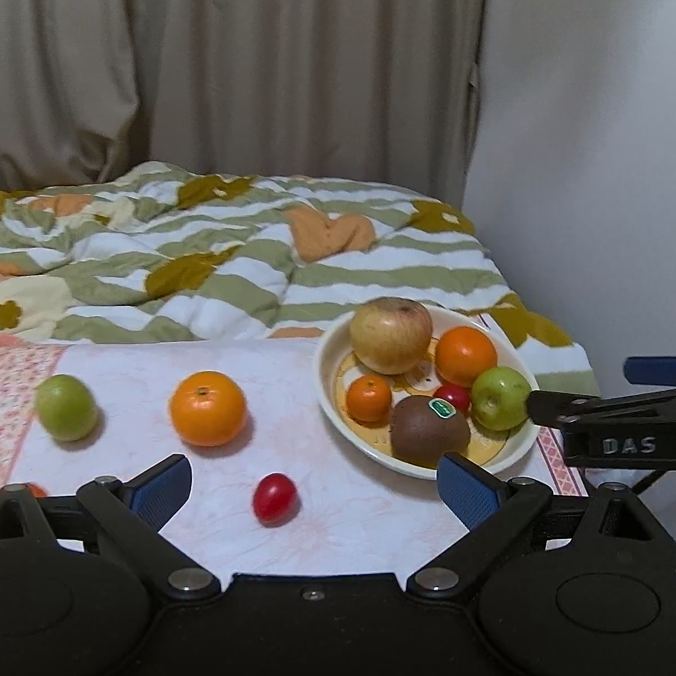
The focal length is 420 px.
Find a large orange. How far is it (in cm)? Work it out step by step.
Position in the image: (207, 407)
Opposite edges: (169, 409), (246, 409)
Size in the image = 246 − 169 = 77 px
Actual size ≈ 5.7 cm
Distance from the camera = focal length × actual size ÷ size in the image = 420 × 5.7 ÷ 77 = 31.1 cm
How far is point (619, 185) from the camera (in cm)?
61.6
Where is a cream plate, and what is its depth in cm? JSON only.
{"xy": [497, 447], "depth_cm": 31.7}
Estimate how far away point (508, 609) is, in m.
0.050
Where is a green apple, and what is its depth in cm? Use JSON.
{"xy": [500, 392], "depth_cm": 30.6}
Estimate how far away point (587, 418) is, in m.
0.149
